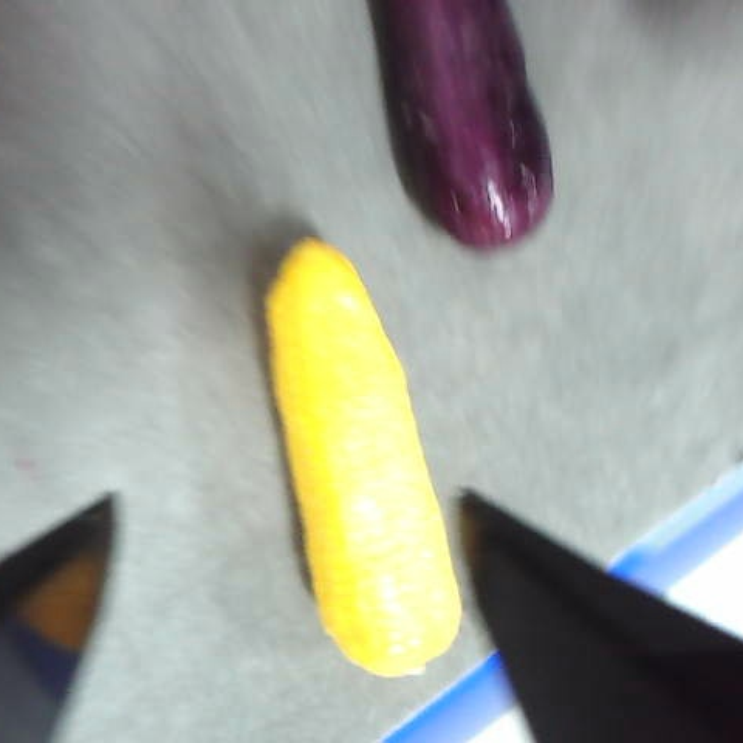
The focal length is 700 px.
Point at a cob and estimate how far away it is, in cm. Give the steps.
Pixel: (358, 449)
Opposite edges: (306, 238), (404, 675)
Span in pixels = √((404 − 306)² + (675 − 238)²) = 448 px
True span ≈ 13.5 cm
Distance = focal length × true span ÷ span in pixels = 700 × 13.5 ÷ 448 = 21.1 cm
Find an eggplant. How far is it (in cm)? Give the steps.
Pixel: (462, 118)
Opposite edges: (391, 133), (535, 104)
Span in pixels = √((535 − 391)² + (133 − 104)²) = 147 px
True span ≈ 4.8 cm
Distance = focal length × true span ÷ span in pixels = 700 × 4.8 ÷ 147 = 22.9 cm
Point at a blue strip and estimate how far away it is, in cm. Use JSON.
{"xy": [712, 527], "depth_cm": 29.4}
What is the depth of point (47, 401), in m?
0.208
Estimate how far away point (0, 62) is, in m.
0.204
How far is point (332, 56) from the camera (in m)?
0.238
